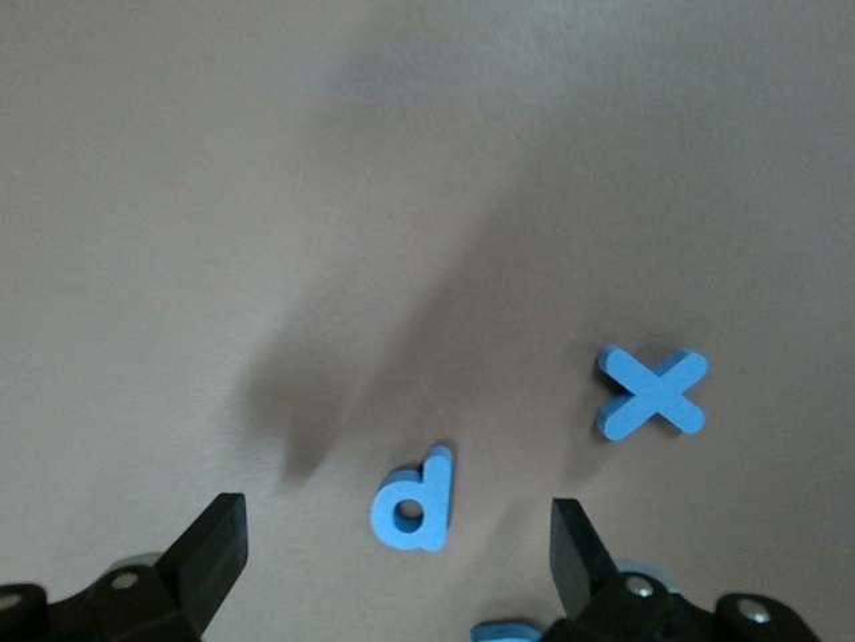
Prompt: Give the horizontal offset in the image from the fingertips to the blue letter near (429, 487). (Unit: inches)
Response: Best guess: 0.4 inches to the right.

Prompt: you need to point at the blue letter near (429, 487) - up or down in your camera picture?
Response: Move up in the image.

